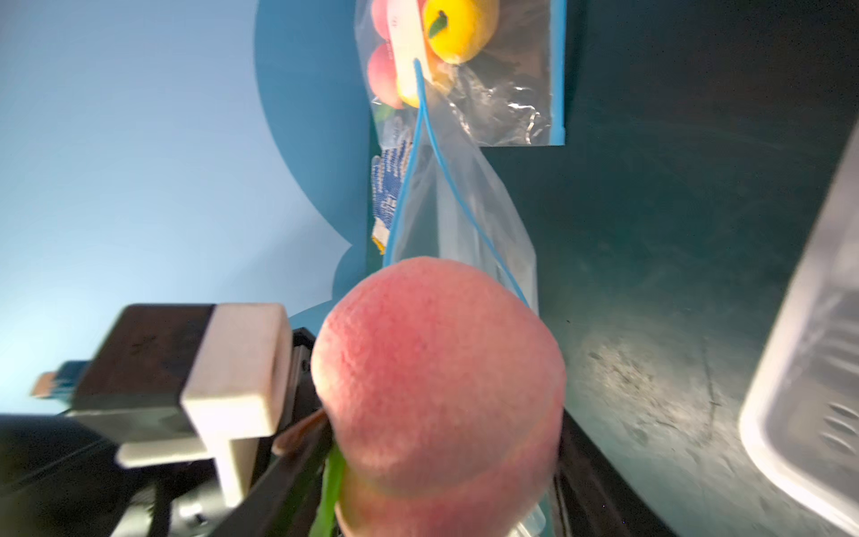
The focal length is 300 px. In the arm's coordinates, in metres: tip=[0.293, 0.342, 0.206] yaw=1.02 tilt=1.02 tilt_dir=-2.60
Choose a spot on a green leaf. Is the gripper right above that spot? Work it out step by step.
Green leaf: at (332, 474)
Going straight down, the gripper lands at: (431, 425)
Error right in the image ≈ -0.002 m
Error up in the image ≈ -0.003 m
Image right, in the arm's axes = (cos(yaw), sin(yaw)) = (cos(1.02), sin(1.02)) = (0.523, 0.852)
Image up, in the arm's axes = (-sin(yaw), cos(yaw)) = (-0.852, 0.523)
Move = error right × image right + error up × image up = -0.002 × (0.523, 0.852) + (-0.003) × (-0.852, 0.523) = (0.002, -0.003) m
Goal = tip + move = (0.293, 0.342) + (0.002, -0.003) = (0.295, 0.339) m
Length of the move = √(0.002² + (-0.003)²) = 0.004 m
Lined up (within 0.02 m)? 0.004 < 0.02, so yes
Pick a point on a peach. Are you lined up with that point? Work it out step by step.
Peach: at (440, 377)
Going straight down, the gripper lands at: (431, 425)
Error right in the image ≈ 0.020 m
Error up in the image ≈ 0.024 m
Image right, in the arm's axes = (cos(yaw), sin(yaw)) = (cos(1.02), sin(1.02)) = (0.523, 0.852)
Image up, in the arm's axes = (-sin(yaw), cos(yaw)) = (-0.852, 0.523)
Move = error right × image right + error up × image up = 0.020 × (0.523, 0.852) + 0.024 × (-0.852, 0.523) = (-0.010, 0.030) m
Goal = tip + move = (0.293, 0.342) + (-0.010, 0.030) = (0.283, 0.372) m
Length of the move = √((-0.010)² + 0.030²) = 0.032 m
Lined up (within 0.02 m)? 0.032 ≥ 0.02, so no
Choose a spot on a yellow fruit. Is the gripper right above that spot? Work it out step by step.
Yellow fruit: at (461, 23)
Going straight down, the gripper lands at: (431, 425)
Error right in the image ≈ -0.158 m (as if seen from straight overhead; perspective puts the point's pixel right of the landing spot)
Error up in the image ≈ 0.246 m
Image right, in the arm's axes = (cos(yaw), sin(yaw)) = (cos(1.02), sin(1.02)) = (0.523, 0.852)
Image up, in the arm's axes = (-sin(yaw), cos(yaw)) = (-0.852, 0.523)
Move = error right × image right + error up × image up = -0.158 × (0.523, 0.852) + 0.246 × (-0.852, 0.523) = (-0.292, -0.006) m
Goal = tip + move = (0.293, 0.342) + (-0.292, -0.006) = (0.001, 0.336) m
Length of the move = √((-0.292)² + (-0.006)²) = 0.292 m
Lined up (within 0.02 m)? 0.292 ≥ 0.02, so no
